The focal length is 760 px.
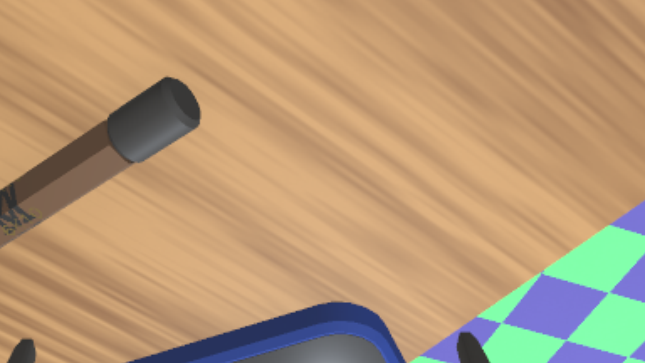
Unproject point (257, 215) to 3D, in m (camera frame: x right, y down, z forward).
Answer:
(-0.012, 0.007, 0.145)

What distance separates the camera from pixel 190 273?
153 mm

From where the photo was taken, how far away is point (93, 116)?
0.422 ft

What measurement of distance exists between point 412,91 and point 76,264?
74 mm

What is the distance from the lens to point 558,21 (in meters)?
0.123

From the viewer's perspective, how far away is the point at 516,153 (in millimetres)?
139

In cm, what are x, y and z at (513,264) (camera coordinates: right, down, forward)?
(3.7, 1.6, 15.6)

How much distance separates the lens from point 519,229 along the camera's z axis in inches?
5.91

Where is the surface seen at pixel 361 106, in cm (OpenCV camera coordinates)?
(0.7, -1.3, 13.1)

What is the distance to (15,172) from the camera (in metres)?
0.135

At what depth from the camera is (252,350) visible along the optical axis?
15.7 cm

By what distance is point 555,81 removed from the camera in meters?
0.130

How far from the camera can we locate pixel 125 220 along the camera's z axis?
0.144 m
